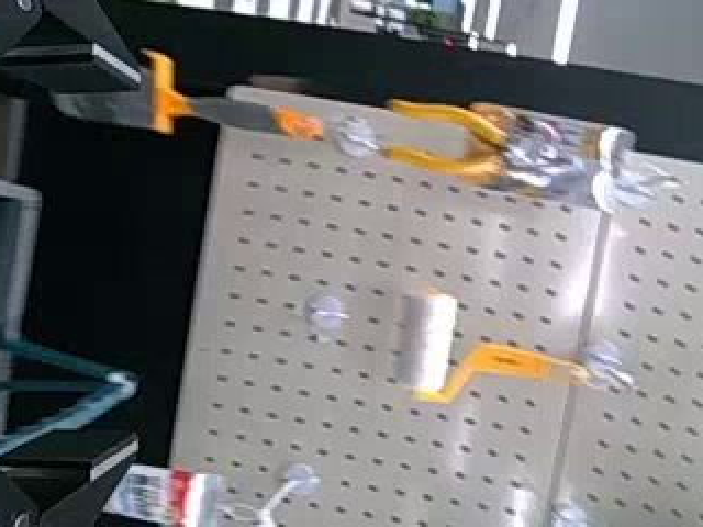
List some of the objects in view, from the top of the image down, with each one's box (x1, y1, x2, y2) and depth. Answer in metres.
white pegboard: [171, 88, 600, 527]; 0.487 m
yellow handled pliers: [380, 99, 510, 184]; 0.394 m
clear suction cup hook: [330, 116, 380, 158]; 0.464 m
white paint roller: [395, 290, 457, 391]; 0.379 m
clear suction cup hook: [305, 294, 349, 338]; 0.480 m
clear suction cup hook: [584, 340, 635, 391]; 0.479 m

